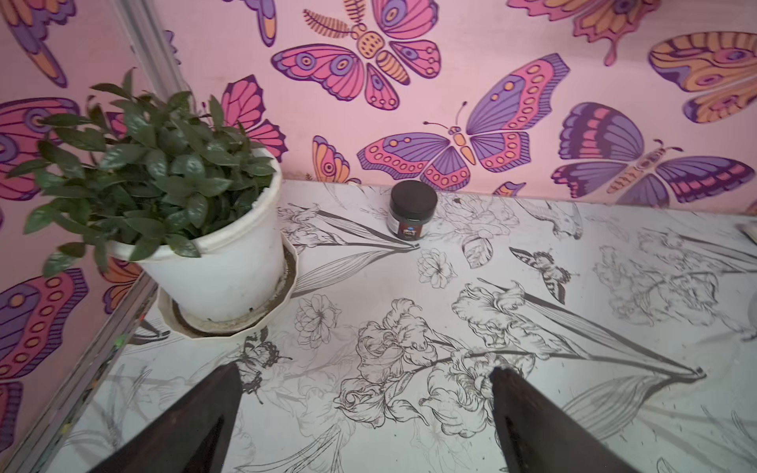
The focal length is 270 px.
Relative to my fingers, the black jar is on my right.
The fingertips would come level with the black jar after a forward move of 29.7cm.
